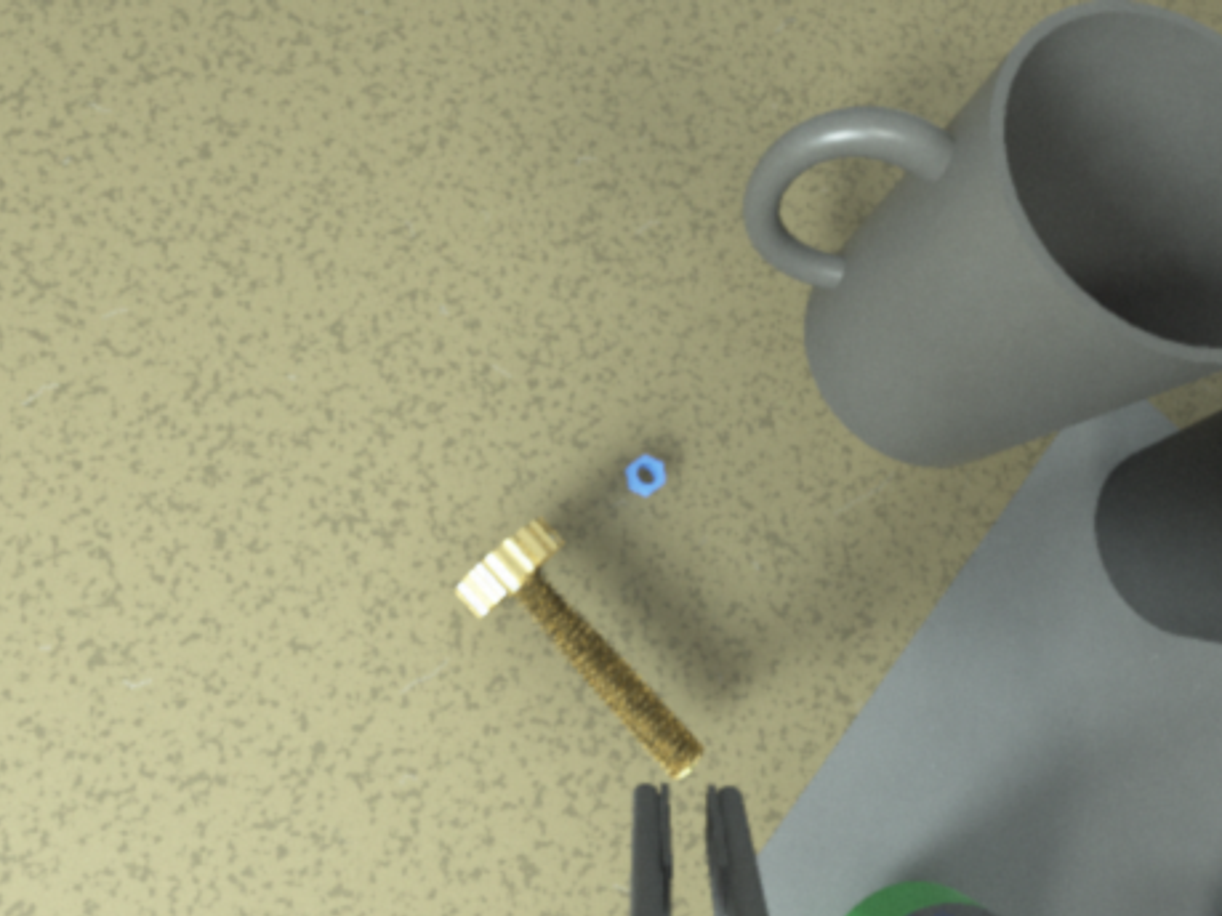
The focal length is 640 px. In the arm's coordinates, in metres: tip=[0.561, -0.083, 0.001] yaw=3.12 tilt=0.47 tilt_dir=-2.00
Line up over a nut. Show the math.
Nut: at (645, 464)
Spot straight below the gripper: (649, 772)
Offset right in the image ≈ -0.003 m
Offset up in the image ≈ 0.085 m
Image right, in the arm's axes = (cos(yaw), sin(yaw)) = (cos(3.12), sin(3.12)) = (-1.000, 0.022)
Image up, in the arm's axes = (-sin(yaw), cos(yaw)) = (-0.022, -1.000)
Move = offset right · image right + offset up · image up = -0.003 · (-1.000, 0.022) + 0.085 · (-0.022, -1.000) = (0.001, -0.085) m
Goal = tip + move = (0.561, -0.083) + (0.001, -0.085) = (0.562, -0.168) m
Distance to move = √(0.001² + (-0.085)²) = 0.085 m
Lined up before the move (within 0.02 m)? 0.085 ≥ 0.02, so no
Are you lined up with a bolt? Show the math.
Bolt: at (581, 643)
Spot straight below the gripper: (649, 772)
Offset right in the image ≈ -0.021 m
Offset up in the image ≈ 0.035 m
Image right, in the arm's axes = (cos(yaw), sin(yaw)) = (cos(3.12), sin(3.12)) = (-1.000, 0.022)
Image up, in the arm's axes = (-sin(yaw), cos(yaw)) = (-0.022, -1.000)
Move = offset right · image right + offset up · image up = -0.021 · (-1.000, 0.022) + 0.035 · (-0.022, -1.000) = (0.020, -0.035) m
Goal = tip + move = (0.561, -0.083) + (0.020, -0.035) = (0.581, -0.118) m
Distance to move = √(0.020² + (-0.035)²) = 0.040 m
Lined up (within 0.02 m)? 0.040 ≥ 0.02, so no
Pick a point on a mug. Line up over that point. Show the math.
Mug: at (1114, 198)
Spot straight below the gripper: (649, 772)
Offset right in the image ≈ 0.120 m
Offset up in the image ≈ 0.159 m
Image right, in the arm's axes = (cos(yaw), sin(yaw)) = (cos(3.12), sin(3.12)) = (-1.000, 0.022)
Image up, in the arm's axes = (-sin(yaw), cos(yaw)) = (-0.022, -1.000)
Move = offset right · image right + offset up · image up = 0.120 · (-1.000, 0.022) + 0.159 · (-0.022, -1.000) = (-0.123, -0.156) m
Goal = tip + move = (0.561, -0.083) + (-0.123, -0.156) = (0.438, -0.239) m
Distance to move = √((-0.123)² + (-0.156)²) = 0.199 m
Lined up before the move (within 0.02 m)? 0.199 ≥ 0.02, so no
